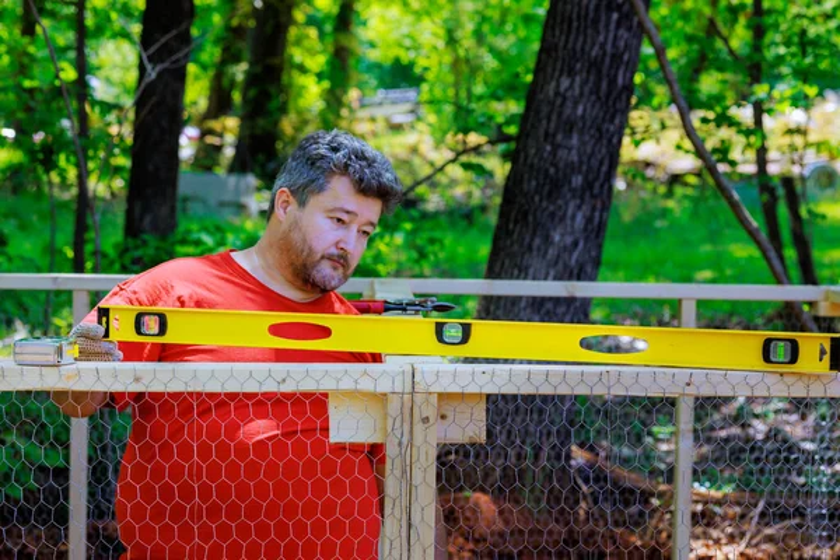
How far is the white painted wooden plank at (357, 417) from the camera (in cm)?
401.4
